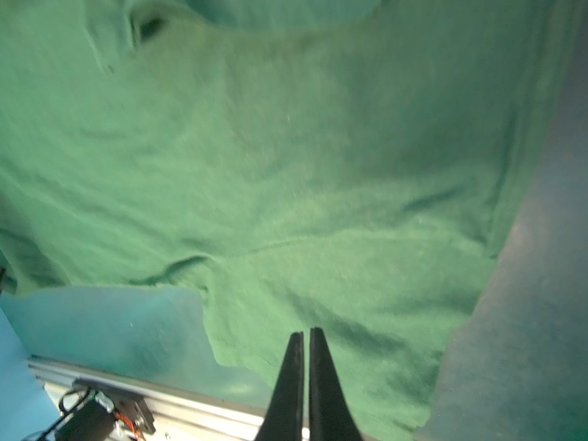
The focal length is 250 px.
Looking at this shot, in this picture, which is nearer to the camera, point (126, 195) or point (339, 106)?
point (339, 106)

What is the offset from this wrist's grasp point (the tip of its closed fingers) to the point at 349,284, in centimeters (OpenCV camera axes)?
(3.8, -0.4, 7.4)

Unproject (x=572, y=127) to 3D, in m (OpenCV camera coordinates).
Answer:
(0.120, -0.037, 0.102)

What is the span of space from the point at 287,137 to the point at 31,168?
30.8 centimetres

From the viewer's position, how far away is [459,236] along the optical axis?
13.5cm

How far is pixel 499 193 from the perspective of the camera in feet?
0.397

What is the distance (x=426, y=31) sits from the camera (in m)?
0.108

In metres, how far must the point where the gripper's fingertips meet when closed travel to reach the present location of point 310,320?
0.104

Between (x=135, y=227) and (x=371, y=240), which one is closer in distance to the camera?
(x=371, y=240)

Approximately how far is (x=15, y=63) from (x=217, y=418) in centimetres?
40.7

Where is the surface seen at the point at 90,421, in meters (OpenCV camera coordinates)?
(-0.300, 0.278, 0.387)

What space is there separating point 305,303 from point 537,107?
168mm

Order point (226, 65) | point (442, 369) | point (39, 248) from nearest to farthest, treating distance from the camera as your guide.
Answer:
point (226, 65) < point (442, 369) < point (39, 248)

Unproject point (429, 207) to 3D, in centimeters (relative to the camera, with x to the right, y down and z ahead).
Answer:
(7.5, -0.7, 13.5)

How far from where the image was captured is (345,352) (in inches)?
7.66

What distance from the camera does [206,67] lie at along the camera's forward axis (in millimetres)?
152

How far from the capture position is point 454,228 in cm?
13.4

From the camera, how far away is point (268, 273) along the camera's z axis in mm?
195

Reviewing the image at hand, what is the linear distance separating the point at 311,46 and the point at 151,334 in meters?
0.336

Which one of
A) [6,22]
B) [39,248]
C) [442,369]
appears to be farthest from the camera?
[39,248]

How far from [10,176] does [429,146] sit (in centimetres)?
44.5

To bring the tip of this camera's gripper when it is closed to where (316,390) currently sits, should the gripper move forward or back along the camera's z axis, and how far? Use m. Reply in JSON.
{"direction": "back", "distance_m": 0.030}

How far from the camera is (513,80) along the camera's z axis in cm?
10.3

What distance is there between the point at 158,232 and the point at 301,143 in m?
0.160

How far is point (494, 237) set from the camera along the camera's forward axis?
12.9 centimetres

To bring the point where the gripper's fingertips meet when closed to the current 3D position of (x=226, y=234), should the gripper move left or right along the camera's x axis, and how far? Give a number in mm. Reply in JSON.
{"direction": "left", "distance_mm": 54}

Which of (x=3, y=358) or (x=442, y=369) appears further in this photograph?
(x=3, y=358)
